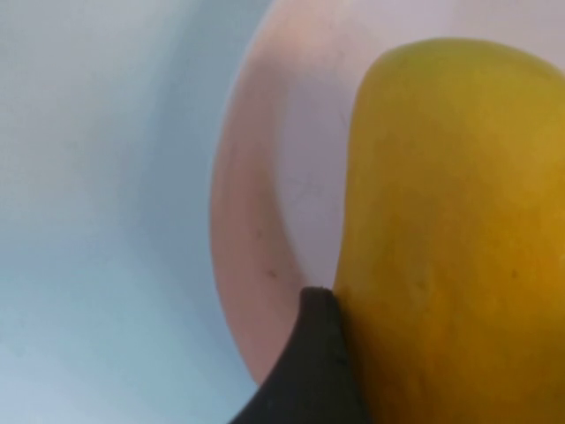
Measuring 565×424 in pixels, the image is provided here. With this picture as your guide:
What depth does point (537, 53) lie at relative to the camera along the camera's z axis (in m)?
0.145

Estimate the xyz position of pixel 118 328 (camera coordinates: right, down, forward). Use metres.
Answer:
(-0.056, 0.038, 0.186)

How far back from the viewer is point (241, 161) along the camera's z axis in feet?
0.509

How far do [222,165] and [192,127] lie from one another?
19 millimetres

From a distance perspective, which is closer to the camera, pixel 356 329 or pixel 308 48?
pixel 356 329

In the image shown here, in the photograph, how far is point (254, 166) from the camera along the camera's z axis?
0.513ft

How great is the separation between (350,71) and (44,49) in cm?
9.4

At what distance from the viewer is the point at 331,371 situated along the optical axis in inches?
3.04

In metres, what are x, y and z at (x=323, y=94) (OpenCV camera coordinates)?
(0.013, -0.036, 0.153)

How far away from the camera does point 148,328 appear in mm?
185

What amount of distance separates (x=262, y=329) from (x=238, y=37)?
0.088 meters

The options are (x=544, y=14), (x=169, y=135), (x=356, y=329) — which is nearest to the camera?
(x=356, y=329)

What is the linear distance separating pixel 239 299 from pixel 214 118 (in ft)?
0.183

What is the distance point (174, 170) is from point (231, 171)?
0.079ft

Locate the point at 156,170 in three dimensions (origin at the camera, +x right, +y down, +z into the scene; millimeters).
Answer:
(-39, -15, 170)

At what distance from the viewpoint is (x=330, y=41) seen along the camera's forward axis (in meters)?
0.149

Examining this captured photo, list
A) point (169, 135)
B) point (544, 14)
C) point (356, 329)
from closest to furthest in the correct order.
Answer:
point (356, 329) → point (544, 14) → point (169, 135)

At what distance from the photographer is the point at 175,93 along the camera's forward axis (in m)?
0.163

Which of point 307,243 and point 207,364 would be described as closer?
point 307,243

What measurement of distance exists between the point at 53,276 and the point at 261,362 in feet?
0.256

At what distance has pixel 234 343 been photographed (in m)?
0.182

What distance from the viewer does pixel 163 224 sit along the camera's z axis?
0.174m

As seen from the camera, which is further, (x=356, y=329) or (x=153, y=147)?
(x=153, y=147)
